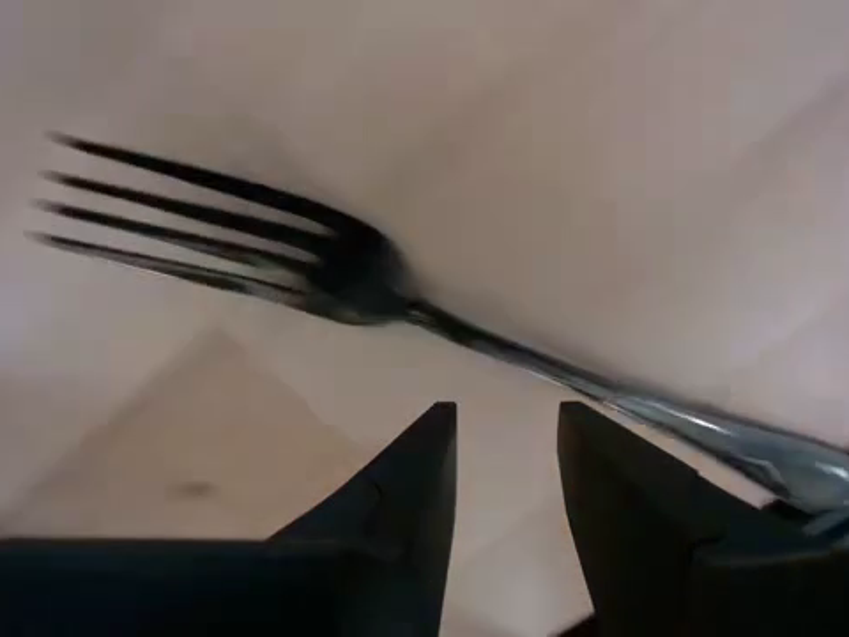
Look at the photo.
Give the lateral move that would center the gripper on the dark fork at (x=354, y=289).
3.3 cm left.

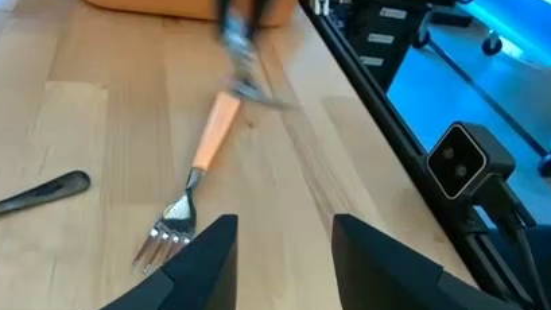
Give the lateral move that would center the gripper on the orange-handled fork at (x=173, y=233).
5.2 cm left.

